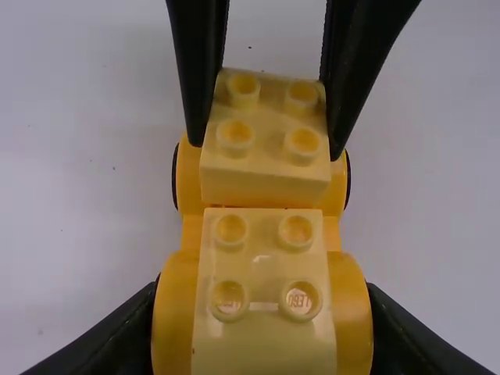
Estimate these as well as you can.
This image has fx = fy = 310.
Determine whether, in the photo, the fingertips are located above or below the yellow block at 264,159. In the photo, the fingertips are below the yellow block at 264,159.
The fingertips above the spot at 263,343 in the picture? Yes.
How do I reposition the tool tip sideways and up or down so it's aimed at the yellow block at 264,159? About 0.2 centimeters right and 4.5 centimeters up.
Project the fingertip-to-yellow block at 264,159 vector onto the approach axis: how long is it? I'd say 0.5 centimeters.
